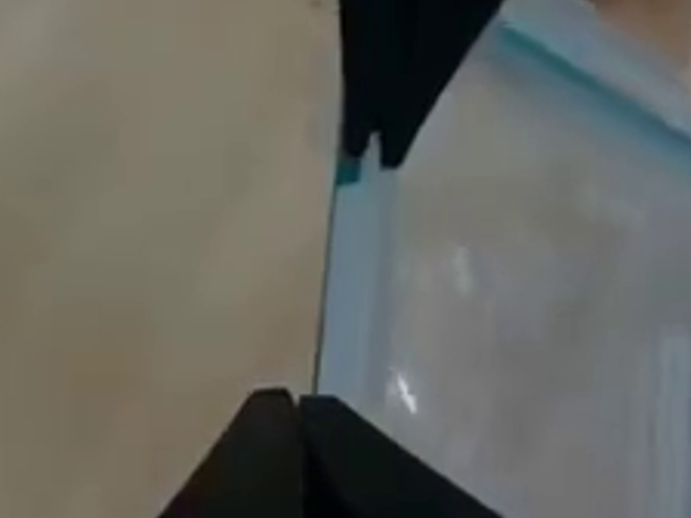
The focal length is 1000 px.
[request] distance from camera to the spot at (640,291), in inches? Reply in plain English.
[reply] The depth is 15 inches.
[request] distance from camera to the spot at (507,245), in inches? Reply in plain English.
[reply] The depth is 15 inches.
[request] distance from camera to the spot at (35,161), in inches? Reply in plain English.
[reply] The depth is 13 inches.
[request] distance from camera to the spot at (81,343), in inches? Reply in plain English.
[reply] The depth is 12 inches.
